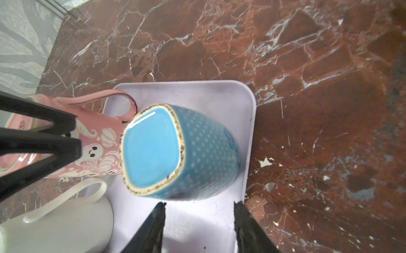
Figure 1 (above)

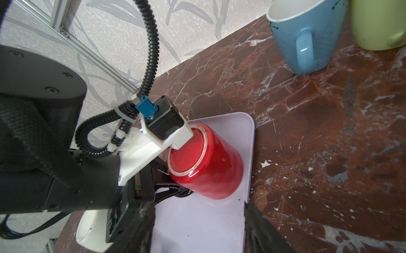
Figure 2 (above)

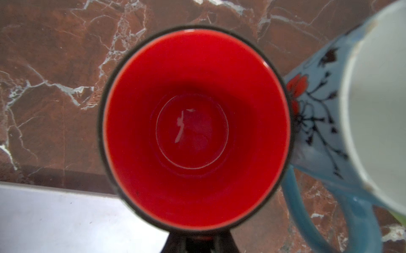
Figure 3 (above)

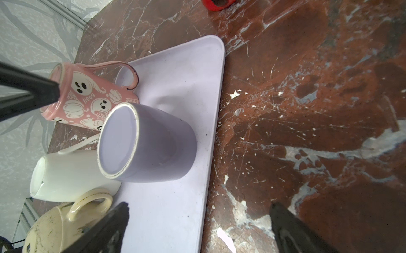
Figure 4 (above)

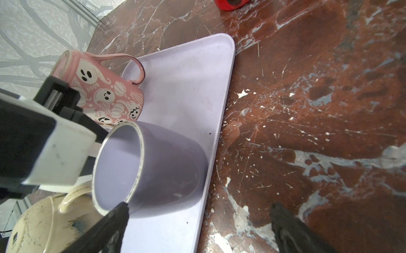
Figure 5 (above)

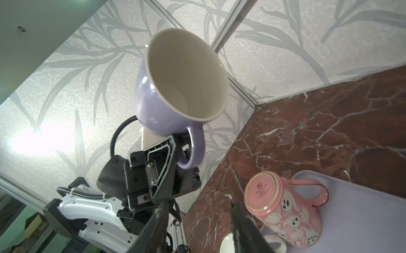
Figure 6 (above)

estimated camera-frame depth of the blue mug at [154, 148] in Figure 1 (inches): 3.5
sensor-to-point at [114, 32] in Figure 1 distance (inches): 13.8
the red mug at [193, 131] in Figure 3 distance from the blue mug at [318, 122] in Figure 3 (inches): 3.7
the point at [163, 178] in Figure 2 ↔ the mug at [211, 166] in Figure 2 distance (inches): 2.6
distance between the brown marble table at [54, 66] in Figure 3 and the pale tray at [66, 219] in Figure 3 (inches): 5.5
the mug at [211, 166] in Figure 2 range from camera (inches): 6.4
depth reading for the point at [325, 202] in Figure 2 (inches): 6.0
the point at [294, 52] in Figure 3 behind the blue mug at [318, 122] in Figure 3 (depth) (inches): 4.0
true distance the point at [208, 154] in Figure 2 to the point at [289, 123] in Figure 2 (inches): 5.5
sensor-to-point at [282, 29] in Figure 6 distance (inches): 18.6
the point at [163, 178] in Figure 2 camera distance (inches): 7.3
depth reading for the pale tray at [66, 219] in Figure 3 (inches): 5.3
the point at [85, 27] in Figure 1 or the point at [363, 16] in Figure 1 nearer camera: point at [363, 16] in Figure 1
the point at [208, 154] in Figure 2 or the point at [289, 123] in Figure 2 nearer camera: point at [208, 154] in Figure 2
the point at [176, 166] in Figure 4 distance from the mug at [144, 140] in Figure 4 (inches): 2.2
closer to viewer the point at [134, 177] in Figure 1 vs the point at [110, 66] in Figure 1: point at [134, 177] in Figure 1
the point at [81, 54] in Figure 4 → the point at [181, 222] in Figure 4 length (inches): 28.0
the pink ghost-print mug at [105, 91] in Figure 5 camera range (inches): 8.7
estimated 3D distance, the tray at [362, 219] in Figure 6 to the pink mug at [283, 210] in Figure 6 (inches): 4.8
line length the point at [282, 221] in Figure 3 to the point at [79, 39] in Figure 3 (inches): 10.9
